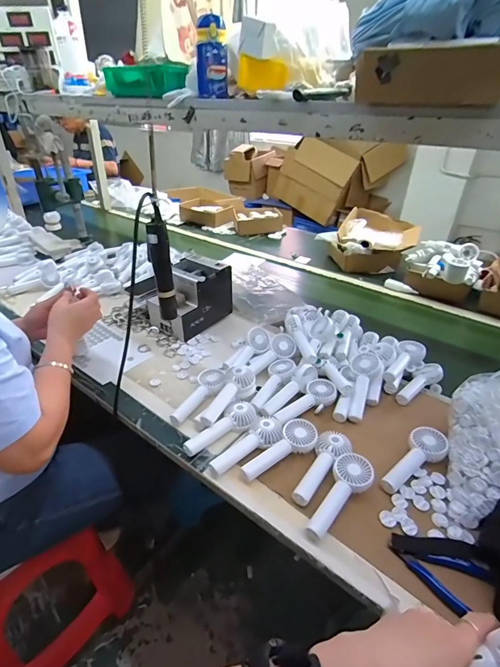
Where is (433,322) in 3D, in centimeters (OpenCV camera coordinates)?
(54.0, -3.2, 106.3)

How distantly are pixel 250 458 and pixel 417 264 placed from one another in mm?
870

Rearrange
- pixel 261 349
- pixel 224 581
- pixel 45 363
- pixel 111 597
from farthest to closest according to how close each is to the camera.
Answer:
pixel 224 581 → pixel 111 597 → pixel 261 349 → pixel 45 363

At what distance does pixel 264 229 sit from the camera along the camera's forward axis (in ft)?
5.258

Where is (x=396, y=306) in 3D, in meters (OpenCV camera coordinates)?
(0.454, -0.084, 1.125)

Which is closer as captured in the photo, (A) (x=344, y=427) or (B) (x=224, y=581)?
(A) (x=344, y=427)

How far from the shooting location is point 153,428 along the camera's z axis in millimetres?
644

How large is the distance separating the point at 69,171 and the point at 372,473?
4.229 ft

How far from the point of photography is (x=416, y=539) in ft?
1.569

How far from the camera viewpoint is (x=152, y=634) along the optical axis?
96.0 cm

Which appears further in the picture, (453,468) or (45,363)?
(45,363)

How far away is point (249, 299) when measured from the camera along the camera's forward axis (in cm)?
96.5

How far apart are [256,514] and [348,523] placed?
0.419ft

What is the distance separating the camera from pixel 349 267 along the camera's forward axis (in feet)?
4.221

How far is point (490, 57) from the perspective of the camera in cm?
44.7

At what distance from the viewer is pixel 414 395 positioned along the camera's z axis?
0.713 metres

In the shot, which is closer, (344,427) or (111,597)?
(344,427)

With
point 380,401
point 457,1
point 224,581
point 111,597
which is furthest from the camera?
point 224,581

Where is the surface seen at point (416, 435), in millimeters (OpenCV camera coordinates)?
(279, 171, 602)

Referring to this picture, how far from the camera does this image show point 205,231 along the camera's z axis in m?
1.618

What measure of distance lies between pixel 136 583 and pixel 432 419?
959mm

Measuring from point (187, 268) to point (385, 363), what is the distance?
1.755 ft

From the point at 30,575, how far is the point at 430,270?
50.33 inches
